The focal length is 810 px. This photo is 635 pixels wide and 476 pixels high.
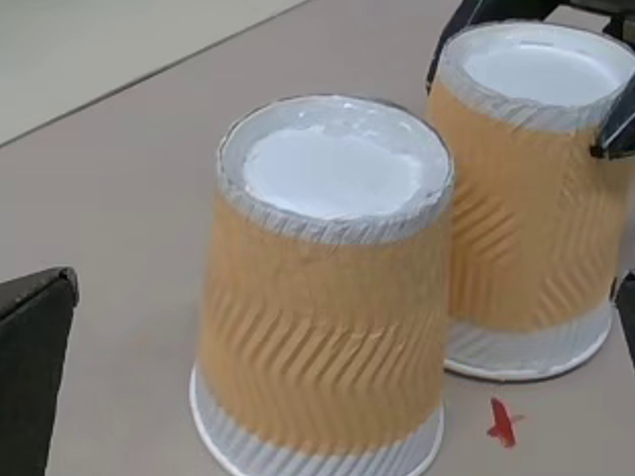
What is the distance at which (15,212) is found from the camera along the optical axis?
295 millimetres

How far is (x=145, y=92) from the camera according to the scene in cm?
36.7

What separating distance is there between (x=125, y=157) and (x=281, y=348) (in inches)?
6.49

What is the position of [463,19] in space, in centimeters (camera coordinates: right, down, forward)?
(4.5, -6.7, 25.0)

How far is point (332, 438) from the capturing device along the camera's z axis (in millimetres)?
201

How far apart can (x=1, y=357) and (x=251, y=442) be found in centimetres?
13.9

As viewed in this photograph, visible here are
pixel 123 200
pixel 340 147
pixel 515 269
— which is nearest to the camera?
pixel 340 147

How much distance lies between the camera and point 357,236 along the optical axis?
173 mm

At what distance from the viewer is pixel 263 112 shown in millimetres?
195

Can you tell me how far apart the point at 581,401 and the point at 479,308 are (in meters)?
0.040

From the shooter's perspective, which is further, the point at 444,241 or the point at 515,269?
the point at 515,269

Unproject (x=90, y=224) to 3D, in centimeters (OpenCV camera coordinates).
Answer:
(-8.3, -0.5, 29.0)

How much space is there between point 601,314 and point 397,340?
0.089 meters

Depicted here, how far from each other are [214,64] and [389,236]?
0.240 m

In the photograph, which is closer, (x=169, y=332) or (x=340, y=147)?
(x=340, y=147)

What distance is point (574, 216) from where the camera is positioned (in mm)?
219

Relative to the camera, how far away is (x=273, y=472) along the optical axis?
207 mm

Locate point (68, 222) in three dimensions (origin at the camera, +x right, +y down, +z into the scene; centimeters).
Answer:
(-9.2, -0.6, 29.1)

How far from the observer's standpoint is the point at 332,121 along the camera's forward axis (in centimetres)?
19.7

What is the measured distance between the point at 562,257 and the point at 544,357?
3.5cm

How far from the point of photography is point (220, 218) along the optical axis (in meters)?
0.186

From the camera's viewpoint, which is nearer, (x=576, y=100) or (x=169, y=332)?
(x=576, y=100)

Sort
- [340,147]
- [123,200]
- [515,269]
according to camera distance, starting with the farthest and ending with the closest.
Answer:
[123,200]
[515,269]
[340,147]
